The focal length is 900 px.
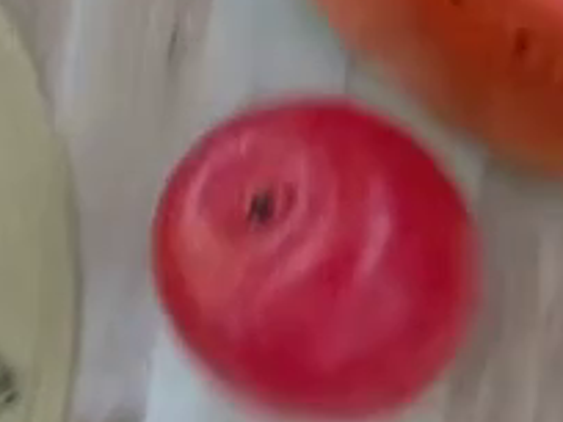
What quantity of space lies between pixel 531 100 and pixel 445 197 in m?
0.038

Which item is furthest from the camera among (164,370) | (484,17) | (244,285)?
(164,370)

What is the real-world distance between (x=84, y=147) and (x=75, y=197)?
0.051 ft

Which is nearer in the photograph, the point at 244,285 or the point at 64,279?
the point at 244,285

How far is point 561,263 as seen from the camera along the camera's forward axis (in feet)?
0.849

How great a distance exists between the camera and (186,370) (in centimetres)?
26.3

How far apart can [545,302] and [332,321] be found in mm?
86

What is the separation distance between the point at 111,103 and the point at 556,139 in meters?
0.132

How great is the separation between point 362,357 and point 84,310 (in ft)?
0.332

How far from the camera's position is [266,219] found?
0.660 feet

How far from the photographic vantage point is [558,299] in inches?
10.12

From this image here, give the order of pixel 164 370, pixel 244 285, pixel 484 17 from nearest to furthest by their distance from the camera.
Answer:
pixel 244 285 → pixel 484 17 → pixel 164 370

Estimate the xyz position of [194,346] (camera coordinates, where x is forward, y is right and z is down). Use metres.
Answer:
(0.203, -0.020, 0.031)

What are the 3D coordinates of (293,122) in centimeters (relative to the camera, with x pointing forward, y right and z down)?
(21.2, 0.3, -2.0)

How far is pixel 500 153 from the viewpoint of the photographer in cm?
26.6

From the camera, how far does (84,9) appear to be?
287mm

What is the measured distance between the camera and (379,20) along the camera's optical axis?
252 mm

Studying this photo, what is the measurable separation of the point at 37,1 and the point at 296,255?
0.141 m

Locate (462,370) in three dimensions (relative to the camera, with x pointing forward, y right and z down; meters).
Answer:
(0.256, 0.053, 0.047)

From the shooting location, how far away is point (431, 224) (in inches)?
8.28

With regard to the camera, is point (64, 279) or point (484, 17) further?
point (64, 279)

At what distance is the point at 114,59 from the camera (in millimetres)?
283
